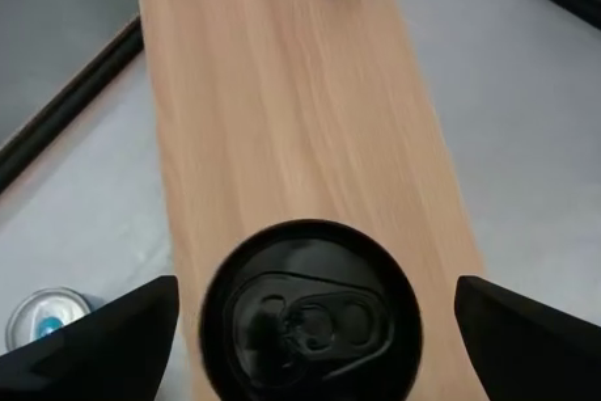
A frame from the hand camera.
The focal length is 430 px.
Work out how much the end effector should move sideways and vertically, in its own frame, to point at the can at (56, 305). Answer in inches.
left 5.7 inches and down 3.2 inches
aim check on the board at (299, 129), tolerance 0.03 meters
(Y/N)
Y
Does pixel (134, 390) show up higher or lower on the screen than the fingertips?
lower
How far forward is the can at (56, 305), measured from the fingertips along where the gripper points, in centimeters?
12.7 centimeters
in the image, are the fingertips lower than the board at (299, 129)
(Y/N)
Y
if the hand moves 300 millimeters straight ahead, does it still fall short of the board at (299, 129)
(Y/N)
N
